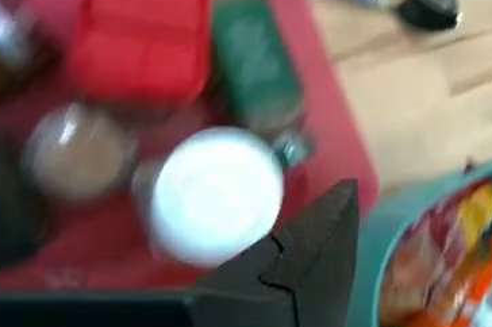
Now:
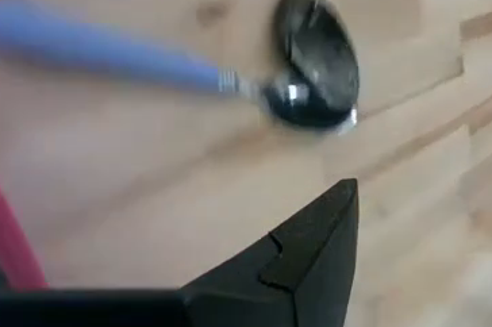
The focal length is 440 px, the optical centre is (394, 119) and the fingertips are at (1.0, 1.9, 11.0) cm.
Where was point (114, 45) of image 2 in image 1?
out of view
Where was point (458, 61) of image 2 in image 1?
out of view
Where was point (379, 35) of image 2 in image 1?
out of view
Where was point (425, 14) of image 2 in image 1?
out of view
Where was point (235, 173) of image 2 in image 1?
[382, 60]
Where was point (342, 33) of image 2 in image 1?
out of view
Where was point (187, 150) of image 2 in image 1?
[354, 40]
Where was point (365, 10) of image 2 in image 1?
out of view
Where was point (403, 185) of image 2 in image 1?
out of view
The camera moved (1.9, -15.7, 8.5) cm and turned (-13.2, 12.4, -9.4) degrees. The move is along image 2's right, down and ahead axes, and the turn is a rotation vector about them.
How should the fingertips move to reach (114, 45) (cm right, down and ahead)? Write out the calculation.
In image 1: out of view, so can't triangulate
Depth ≈ 17.9 cm
Right of the camera = (x - centre x) · depth / focal length = (114 - 394) · 17.9 / 440 = -11.4 cm
Down from the camera = (y - centre y) · depth / focal length = (45 - 119) · 17.9 / 440 = -3.0 cm
From the fingertips = (right, down, depth) - fingertips = (-11.4, -3.0, 17.9) - (1.0, 1.9, 11.0) = (-12.4, -4.9, 6.9) cm
Would closing now pinch that exact spot? no
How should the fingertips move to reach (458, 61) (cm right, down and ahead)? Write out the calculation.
In image 1: out of view, so can't triangulate
Depth ≈ 35.9 cm
Right of the camera = (x - centre x) · depth / focal length = (458 - 394) · 35.9 / 440 = 5.2 cm
Down from the camera = (y - centre y) · depth / focal length = (61 - 119) · 35.9 / 440 = -4.7 cm
From the fingertips = (right, down, depth) - fingertips = (5.2, -4.7, 35.9) - (1.0, 1.9, 11.0) = (4.2, -6.6, 24.9) cm
Would closing now pinch that exact spot? no
